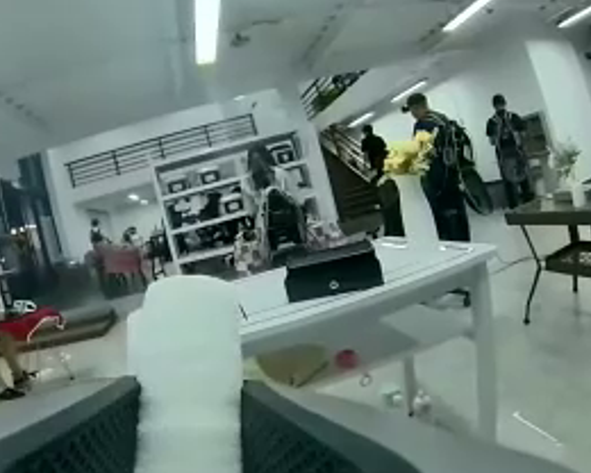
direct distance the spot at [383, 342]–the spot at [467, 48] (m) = 5.18
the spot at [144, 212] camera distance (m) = 4.10
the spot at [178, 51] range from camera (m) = 2.92
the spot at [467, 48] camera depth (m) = 4.60
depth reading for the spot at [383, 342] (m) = 1.01
